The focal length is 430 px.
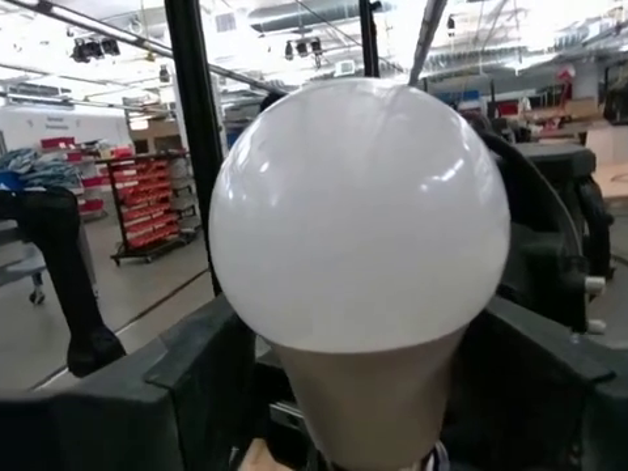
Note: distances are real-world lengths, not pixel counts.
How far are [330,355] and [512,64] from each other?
527.3 centimetres

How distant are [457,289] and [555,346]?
0.02 meters

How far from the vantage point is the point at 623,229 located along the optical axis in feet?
10.56

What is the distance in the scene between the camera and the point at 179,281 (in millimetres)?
3713

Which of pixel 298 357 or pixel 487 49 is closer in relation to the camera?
pixel 298 357

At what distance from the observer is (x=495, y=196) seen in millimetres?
73

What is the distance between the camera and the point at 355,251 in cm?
6.9

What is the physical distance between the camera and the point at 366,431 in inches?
3.43

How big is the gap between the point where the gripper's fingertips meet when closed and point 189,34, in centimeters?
52.5

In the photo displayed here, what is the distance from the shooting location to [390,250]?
69mm

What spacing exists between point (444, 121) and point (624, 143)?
9.077ft

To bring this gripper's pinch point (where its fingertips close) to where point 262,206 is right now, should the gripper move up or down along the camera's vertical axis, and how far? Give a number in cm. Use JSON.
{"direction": "up", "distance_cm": 2.2}

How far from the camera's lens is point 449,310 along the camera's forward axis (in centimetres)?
7.1

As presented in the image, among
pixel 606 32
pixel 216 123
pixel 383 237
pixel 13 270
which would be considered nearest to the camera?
pixel 383 237

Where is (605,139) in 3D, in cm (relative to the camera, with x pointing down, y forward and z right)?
(-52.3, 228.0, 158.6)

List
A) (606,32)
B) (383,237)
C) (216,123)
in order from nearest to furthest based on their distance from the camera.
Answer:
(383,237)
(216,123)
(606,32)

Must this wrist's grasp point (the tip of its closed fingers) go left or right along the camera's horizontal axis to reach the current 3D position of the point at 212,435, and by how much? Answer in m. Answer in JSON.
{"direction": "left", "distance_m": 0.027}

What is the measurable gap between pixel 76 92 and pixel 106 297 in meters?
2.81

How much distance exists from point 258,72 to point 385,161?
5.20 meters

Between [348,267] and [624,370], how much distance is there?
0.04m

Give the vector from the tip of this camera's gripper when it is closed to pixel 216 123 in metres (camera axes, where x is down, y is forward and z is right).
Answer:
(-0.167, 0.453, -0.140)

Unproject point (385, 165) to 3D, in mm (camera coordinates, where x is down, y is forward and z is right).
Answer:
(-12, 70, 12)

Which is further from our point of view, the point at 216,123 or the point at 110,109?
the point at 110,109

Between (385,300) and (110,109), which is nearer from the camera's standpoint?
(385,300)

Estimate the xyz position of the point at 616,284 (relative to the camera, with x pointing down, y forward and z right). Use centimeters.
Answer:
(29.0, 248.1, 178.9)

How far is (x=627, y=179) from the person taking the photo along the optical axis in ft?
5.71

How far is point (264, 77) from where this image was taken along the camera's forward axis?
4.90 metres
